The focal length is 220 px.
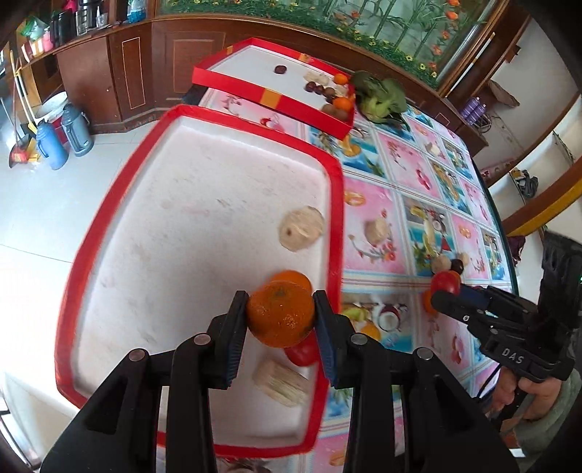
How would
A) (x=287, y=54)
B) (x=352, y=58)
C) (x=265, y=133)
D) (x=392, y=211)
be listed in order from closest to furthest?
(x=265, y=133) → (x=392, y=211) → (x=287, y=54) → (x=352, y=58)

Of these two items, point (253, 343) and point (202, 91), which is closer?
point (253, 343)

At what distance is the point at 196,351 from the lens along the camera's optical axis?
0.068 m

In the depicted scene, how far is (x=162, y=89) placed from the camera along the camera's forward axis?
3.302 ft

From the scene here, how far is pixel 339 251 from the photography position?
0.646ft

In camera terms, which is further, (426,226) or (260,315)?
(426,226)

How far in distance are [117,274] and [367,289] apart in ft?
0.781

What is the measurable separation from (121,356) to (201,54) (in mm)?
1348

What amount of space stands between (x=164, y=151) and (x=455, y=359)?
45.9 centimetres

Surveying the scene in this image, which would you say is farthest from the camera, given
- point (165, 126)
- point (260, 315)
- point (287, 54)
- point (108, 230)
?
point (287, 54)

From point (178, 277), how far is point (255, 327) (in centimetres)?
9.4

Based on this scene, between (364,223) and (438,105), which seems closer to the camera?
(364,223)

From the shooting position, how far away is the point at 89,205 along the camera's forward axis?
0.854 m

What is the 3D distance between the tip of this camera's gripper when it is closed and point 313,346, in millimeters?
57

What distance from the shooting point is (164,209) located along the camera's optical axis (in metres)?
0.181

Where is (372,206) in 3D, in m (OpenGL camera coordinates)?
(0.121, 0.043, -0.273)

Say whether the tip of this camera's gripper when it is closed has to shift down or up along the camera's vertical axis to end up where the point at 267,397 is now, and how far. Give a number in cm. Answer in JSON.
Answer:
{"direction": "down", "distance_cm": 9.1}

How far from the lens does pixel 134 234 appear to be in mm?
163

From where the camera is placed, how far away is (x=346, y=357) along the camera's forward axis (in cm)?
7.0

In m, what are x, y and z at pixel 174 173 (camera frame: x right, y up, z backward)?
(-0.104, 0.065, -0.198)

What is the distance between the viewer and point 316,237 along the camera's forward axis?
0.193 metres

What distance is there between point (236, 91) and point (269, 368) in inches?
13.61

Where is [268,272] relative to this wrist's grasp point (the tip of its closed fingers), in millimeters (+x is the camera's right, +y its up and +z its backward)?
(-10, 6, -61)

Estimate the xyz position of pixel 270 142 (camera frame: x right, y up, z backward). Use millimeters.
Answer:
(-11, 111, -240)

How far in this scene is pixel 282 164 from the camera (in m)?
0.248

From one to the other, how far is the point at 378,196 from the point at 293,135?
14.6 cm

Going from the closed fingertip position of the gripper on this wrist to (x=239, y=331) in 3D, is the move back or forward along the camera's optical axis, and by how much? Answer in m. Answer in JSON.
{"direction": "back", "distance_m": 0.040}
